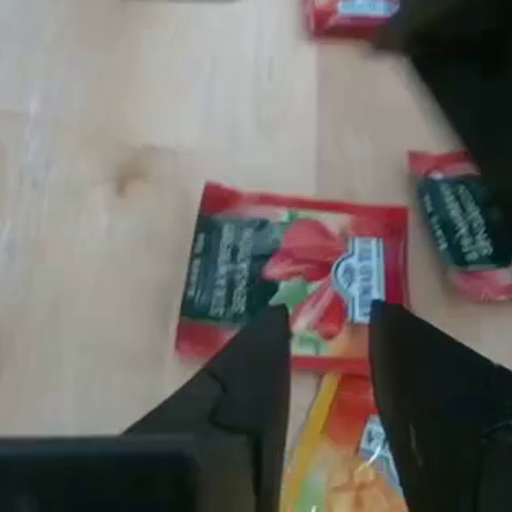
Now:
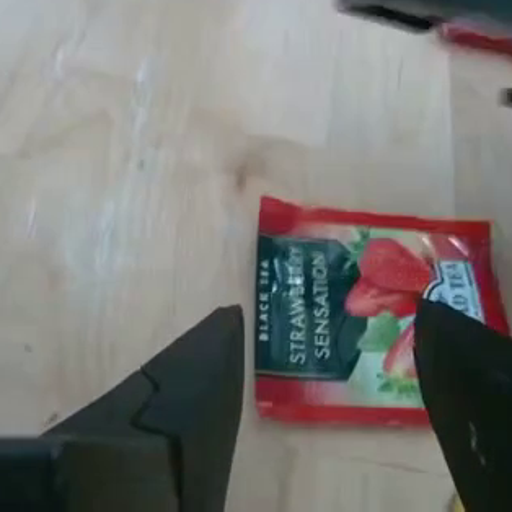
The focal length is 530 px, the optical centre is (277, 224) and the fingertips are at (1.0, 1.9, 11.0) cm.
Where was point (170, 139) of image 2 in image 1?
[60, 158]
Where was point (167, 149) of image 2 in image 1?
[57, 166]
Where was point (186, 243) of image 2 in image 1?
[75, 243]
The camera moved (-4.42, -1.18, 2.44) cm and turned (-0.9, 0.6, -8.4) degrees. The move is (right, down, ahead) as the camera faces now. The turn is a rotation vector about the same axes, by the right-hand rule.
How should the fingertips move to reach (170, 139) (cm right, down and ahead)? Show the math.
In image 1: (60, 158)
Lens distortion: small
With the camera's turn undone = (60, 158) rotated by (0.9, -0.6, 8.4) degrees = (66, 118)
Shift in x = 66 - 170 = -104 px
Pixels from centre = 66 - 277 = -211 px
Depth = (focal length · move right - pixels from centre · move ahead) / shift = (530 · (-4.42) - (-211) · 2.44) / (-104) = (-2342.6 - (-514.84)) / (-104) = -1827.76 / (-104) = 17.6 cm
Right of the camera = (x - centre x) · depth / focal length = (170 - 277) · 17.6 / 530 = -3.6 cm
Down from the camera = (y - centre y) · depth / focal length = (139 - 224) · 17.6 / 530 = -2.8 cm
From the fingertips = (right, down, depth) - fingertips = (-3.6, -2.8, 17.6) - (1.0, 1.9, 11.0) = (-4.6, -4.7, 6.6) cm
If I closed now, would that point be between the fingertips? no
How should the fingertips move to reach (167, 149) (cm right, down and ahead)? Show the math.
In image 1: (57, 166)
Lens distortion: small
With the camera's turn undone = (57, 166) rotated by (0.9, -0.6, 8.4) degrees = (62, 125)
Shift in x = 62 - 167 = -105 px
Pixels from centre = 62 - 277 = -215 px
Depth = (focal length · move right - pixels from centre · move ahead) / shift = (530 · (-4.42) - (-215) · 2.44) / (-105) = (-2342.6 - (-524.6)) / (-105) = -1818 / (-105) = 17.3 cm
Right of the camera = (x - centre x) · depth / focal length = (167 - 277) · 17.3 / 530 = -3.6 cm
Down from the camera = (y - centre y) · depth / focal length = (149 - 224) · 17.3 / 530 = -2.4 cm
From the fingertips = (right, down, depth) - fingertips = (-3.6, -2.4, 17.3) - (1.0, 1.9, 11.0) = (-4.6, -4.3, 6.3) cm
If I closed now, would that point be between the fingertips? no
